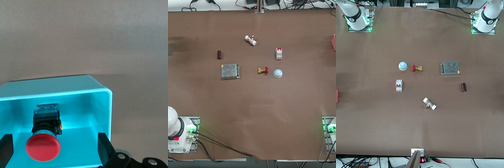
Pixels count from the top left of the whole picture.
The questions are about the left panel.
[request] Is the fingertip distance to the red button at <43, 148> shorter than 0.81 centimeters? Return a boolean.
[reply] false
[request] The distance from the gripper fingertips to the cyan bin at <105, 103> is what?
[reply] 6.8 centimeters
